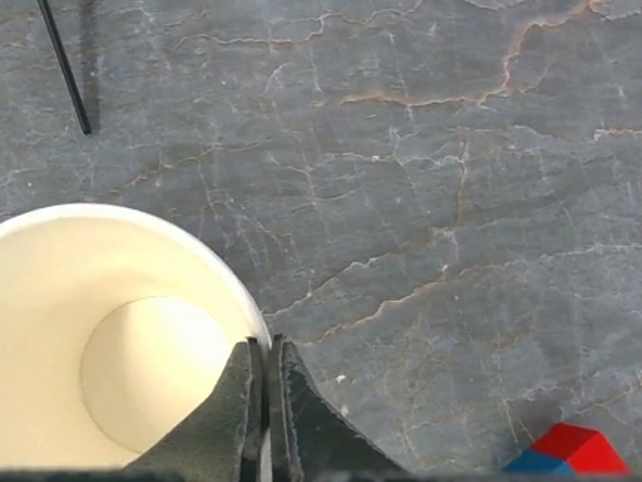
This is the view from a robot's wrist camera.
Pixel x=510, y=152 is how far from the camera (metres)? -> 0.313 m.
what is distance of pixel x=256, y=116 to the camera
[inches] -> 11.6 in.
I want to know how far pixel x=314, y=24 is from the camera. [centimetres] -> 30.7 cm.
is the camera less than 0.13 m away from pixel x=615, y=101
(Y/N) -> N.
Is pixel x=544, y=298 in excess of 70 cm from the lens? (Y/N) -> N.
